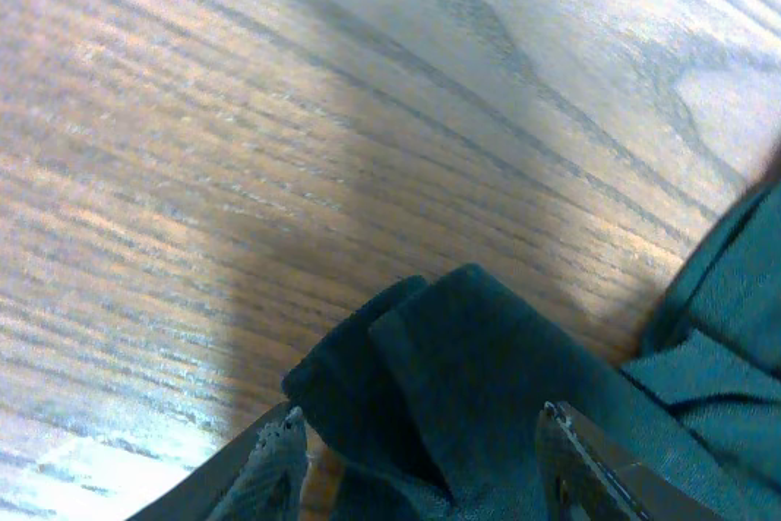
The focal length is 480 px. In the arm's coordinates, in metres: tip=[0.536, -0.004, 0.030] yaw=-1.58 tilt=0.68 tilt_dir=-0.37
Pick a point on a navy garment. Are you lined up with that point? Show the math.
Navy garment: at (746, 404)
Where the gripper would land if lowered straight down: (391, 408)
Gap right in the picture ≈ 0.110 m
Gap up in the picture ≈ -0.002 m
Picture right, in the arm's axes = (cos(yaw), sin(yaw)) = (cos(-1.58), sin(-1.58)) = (-0.009, -1.000)
Picture up, in the arm's axes = (-sin(yaw), cos(yaw)) = (1.000, -0.009)
Move = gap right · picture right + gap up · picture up = 0.110 · (-0.009, -1.000) + (-0.002) · (1.000, -0.009) = (-0.003, -0.110) m
Target = tip + move = (0.536, -0.004) + (-0.003, -0.110) = (0.533, -0.114) m
Distance to move = √((-0.003)² + (-0.110)²) = 0.110 m
Lined up (within 0.02 m)? 0.110 ≥ 0.02, so no
